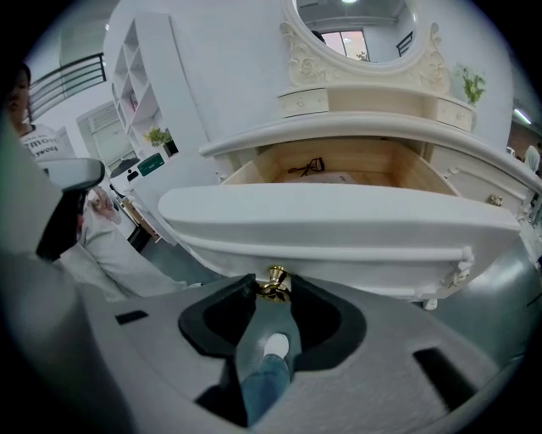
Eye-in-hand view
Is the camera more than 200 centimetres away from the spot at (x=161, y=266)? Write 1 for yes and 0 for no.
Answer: 0
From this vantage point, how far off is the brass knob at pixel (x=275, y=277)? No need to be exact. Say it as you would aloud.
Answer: ten centimetres
